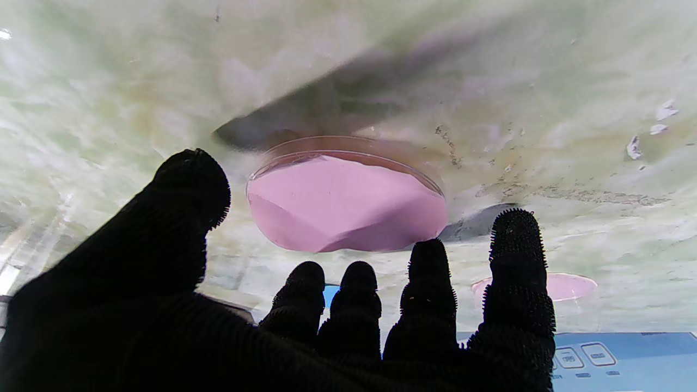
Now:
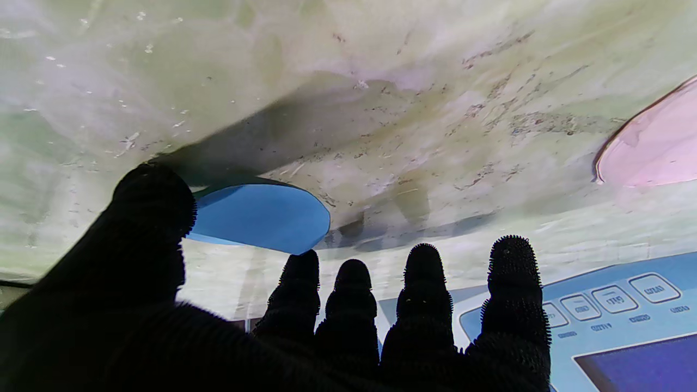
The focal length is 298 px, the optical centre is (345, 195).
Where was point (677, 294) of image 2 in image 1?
[613, 361]
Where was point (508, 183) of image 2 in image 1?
hidden
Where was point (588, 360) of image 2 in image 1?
out of view
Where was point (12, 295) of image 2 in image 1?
hidden
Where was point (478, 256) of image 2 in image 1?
hidden
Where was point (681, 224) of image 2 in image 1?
hidden
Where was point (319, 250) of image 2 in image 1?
hidden
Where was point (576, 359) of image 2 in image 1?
out of view
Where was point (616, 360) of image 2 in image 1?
out of view
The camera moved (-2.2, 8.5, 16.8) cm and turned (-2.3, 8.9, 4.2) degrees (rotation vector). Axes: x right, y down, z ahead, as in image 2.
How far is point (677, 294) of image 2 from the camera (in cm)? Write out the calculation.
Same point in image 1: (613, 361)
Lens distortion: too large to triangulate
Depth: about 29.8 cm
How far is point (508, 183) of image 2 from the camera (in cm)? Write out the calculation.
Same point in image 1: hidden, so can't triangulate
Depth: about 11.7 cm
